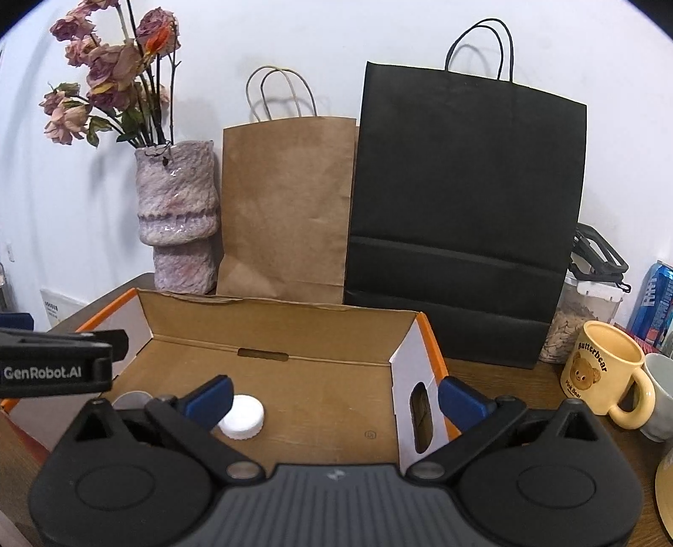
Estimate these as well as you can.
In camera coordinates, the surface at 540,489 has a depth of four centimetres.
Looking through the camera, the surface at 417,40 is about thirty-four centimetres away.
In the real scene, the surface at 349,182 and the surface at 540,489 are separated by thirty-eight centimetres, point to point.
From the lens, the surface at 247,211 is about forty-three centimetres away.
Measured point to point, the surface at 491,201 and the surface at 251,228 are thirty-one centimetres apart.
Between the surface at 84,200 and the surface at 491,201, the lens is nearest to the surface at 491,201.
A string stretched from the surface at 247,211 to the surface at 84,200 would measure fifty-five centimetres.
In camera coordinates, the surface at 349,182 has a depth of thirty-eight centimetres.
